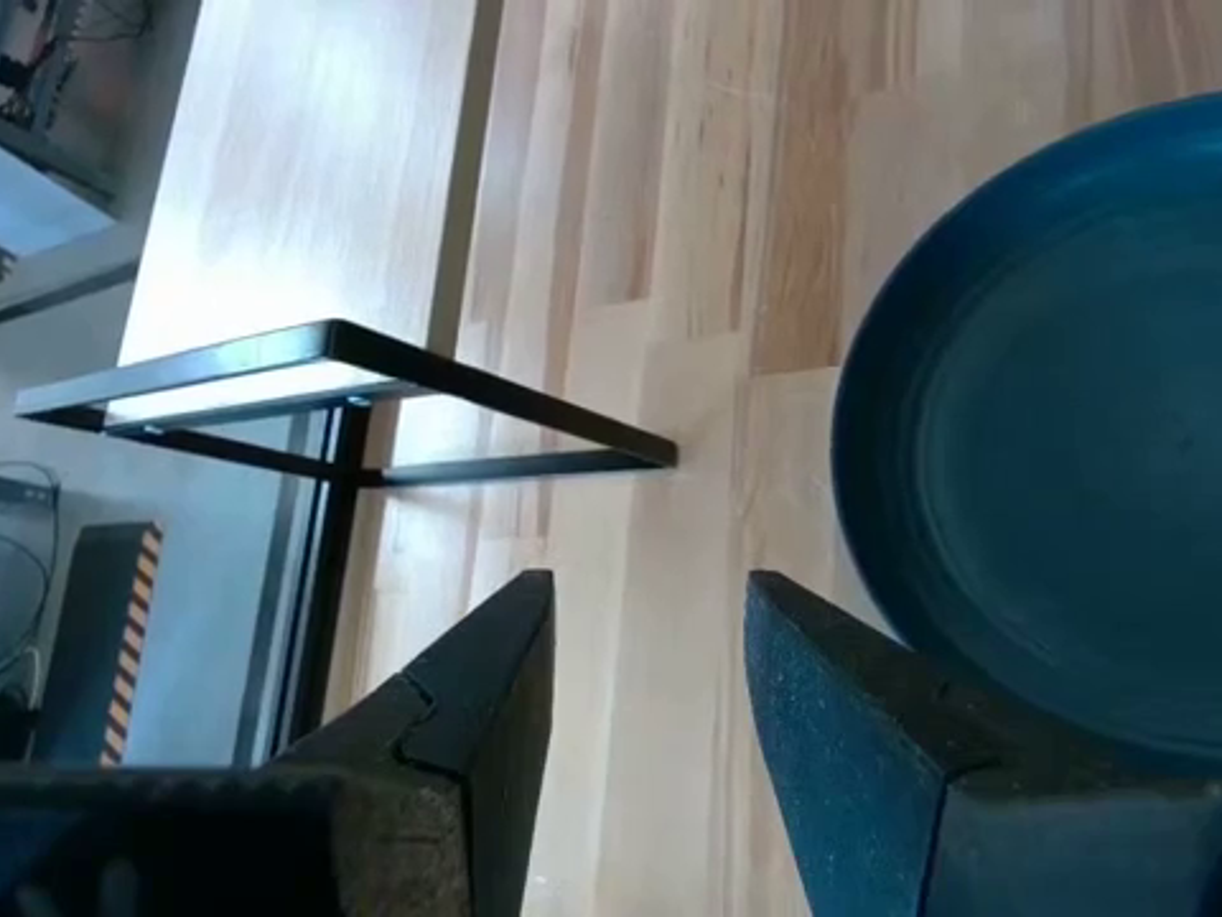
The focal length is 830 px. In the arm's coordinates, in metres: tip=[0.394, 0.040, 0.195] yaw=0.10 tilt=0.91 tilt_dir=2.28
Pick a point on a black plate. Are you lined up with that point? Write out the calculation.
Black plate: pixel (1116, 406)
Going straight down, the gripper lands at: (990, 701)
Error right in the image ≈ 0.051 m
Error up in the image ≈ 0.086 m
Image right, in the arm's axes = (cos(yaw), sin(yaw)) = (cos(0.10), sin(0.10)) = (0.995, 0.100)
Image up, in the arm's axes = (-sin(yaw), cos(yaw)) = (-0.100, 0.995)
Move = error right * image right + error up * image up = 0.051 * (0.995, 0.100) + 0.086 * (-0.100, 0.995) = (0.042, 0.091) m
Target = tip + move = (0.394, 0.040) + (0.042, 0.091) = (0.436, 0.131) m
Length of the move = sqrt(0.042^2 + 0.091^2) = 0.100 m
Lined up (within 0.02 m)? 0.100 >= 0.02, so no
